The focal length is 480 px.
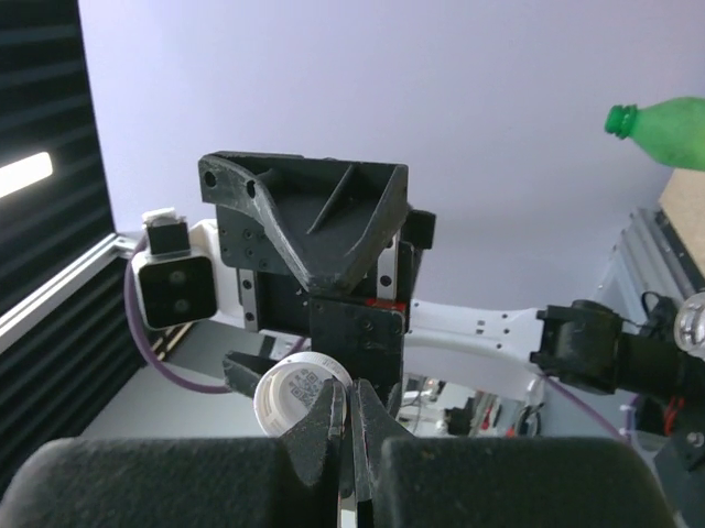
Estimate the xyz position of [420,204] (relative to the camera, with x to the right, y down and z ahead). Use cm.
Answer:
(11.2, -9.9, 79.6)

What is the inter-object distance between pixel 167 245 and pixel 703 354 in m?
0.269

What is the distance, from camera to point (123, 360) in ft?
11.865

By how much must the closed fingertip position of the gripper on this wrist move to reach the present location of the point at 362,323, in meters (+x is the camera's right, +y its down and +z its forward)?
(0.007, -0.008, 0.092)

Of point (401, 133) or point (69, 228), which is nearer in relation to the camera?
point (401, 133)

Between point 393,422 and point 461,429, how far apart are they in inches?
71.49

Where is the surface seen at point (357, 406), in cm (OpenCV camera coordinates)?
(0.1, 3.4, 11.4)

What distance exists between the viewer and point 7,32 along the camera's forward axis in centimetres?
203.9

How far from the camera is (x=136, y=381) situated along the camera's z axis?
355.9 cm

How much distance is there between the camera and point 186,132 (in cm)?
84.0

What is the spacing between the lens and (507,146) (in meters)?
0.708

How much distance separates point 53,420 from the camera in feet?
10.057

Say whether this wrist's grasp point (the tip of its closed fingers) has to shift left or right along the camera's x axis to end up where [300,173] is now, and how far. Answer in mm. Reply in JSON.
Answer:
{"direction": "left", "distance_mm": 22}

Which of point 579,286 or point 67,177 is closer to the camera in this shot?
point 579,286

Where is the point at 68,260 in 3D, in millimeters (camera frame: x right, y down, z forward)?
(-1617, -22, 2712)

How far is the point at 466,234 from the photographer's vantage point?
805 millimetres

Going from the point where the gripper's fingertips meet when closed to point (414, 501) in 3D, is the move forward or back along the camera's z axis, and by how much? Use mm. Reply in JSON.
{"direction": "back", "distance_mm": 105}

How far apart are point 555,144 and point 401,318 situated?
0.566m

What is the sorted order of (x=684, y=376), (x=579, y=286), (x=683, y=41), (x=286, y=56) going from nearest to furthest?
(x=684, y=376) → (x=683, y=41) → (x=286, y=56) → (x=579, y=286)

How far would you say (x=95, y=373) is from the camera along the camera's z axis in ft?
11.088

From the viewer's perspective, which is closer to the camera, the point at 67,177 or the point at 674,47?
the point at 674,47

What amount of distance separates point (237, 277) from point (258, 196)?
0.085 meters

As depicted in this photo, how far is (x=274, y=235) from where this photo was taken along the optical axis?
0.580ft

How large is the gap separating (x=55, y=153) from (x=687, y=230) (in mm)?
2721

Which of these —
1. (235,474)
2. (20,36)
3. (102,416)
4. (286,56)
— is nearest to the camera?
(235,474)

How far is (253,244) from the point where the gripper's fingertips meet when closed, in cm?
12.3

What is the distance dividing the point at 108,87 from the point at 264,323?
753 mm
